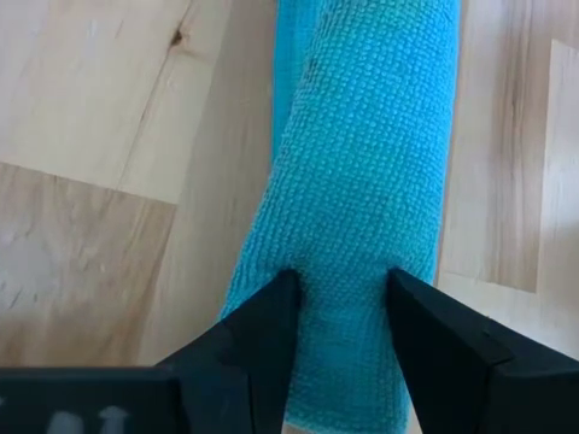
the towel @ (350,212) distance from fingertips - 24mm
